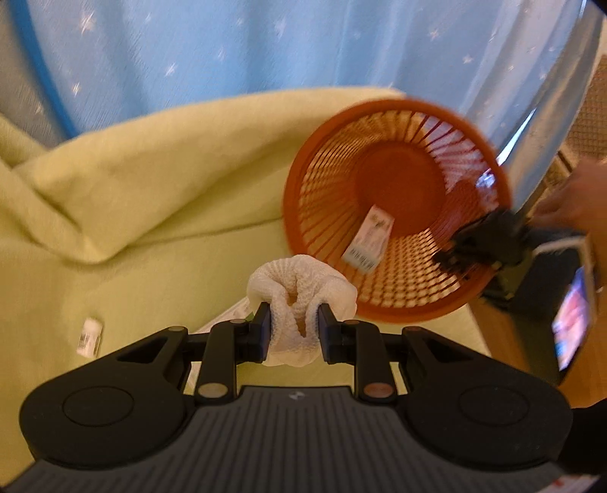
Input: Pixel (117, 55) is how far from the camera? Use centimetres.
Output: roughly 23.0 cm
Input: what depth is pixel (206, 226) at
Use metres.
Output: roughly 0.370 m
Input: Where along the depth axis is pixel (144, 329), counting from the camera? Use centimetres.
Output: roughly 29.8 cm
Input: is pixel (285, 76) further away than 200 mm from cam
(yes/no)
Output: yes
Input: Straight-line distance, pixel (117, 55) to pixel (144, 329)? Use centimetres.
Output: roughly 33.9 cm
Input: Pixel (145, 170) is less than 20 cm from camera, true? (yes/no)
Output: no
